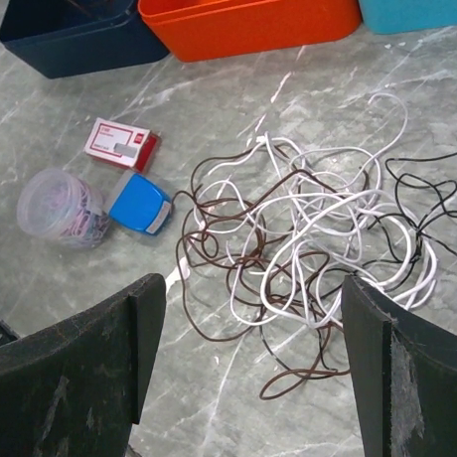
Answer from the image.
Q1. how much do we shift the wrist sideways to center the fingers on the small red-and-white box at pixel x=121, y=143
(A) right by 5.1in (B) left by 5.1in
A1. (B) left by 5.1in

Q2. how far ahead along the gripper direction is the small red-and-white box
(A) 9.1in (B) 82.5in (C) 39.6in (D) 19.0in
A2. (A) 9.1in

Q3. How far is the blue block from my fingertips?
(A) 9.2in (B) 14.5in
A3. (A) 9.2in

